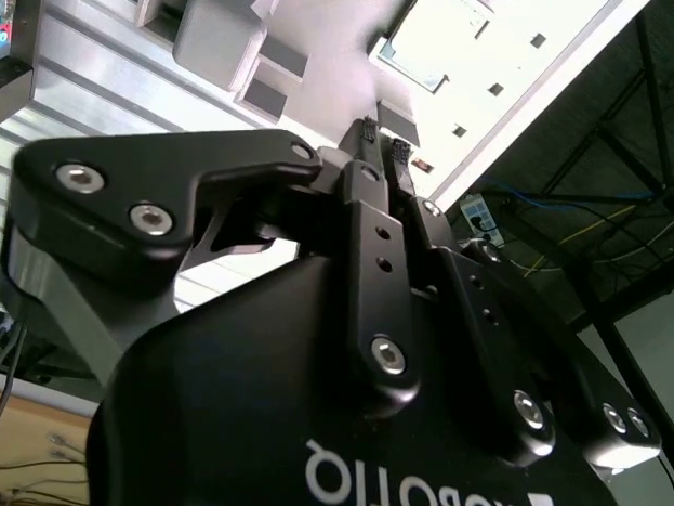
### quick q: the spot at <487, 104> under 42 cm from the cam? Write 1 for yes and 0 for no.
1

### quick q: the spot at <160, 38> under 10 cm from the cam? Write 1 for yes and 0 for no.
0

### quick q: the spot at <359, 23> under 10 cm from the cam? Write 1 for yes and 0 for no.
0

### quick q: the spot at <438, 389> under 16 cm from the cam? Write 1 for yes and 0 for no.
1

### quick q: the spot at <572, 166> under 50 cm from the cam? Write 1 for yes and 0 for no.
0

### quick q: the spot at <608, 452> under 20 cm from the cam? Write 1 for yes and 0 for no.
1

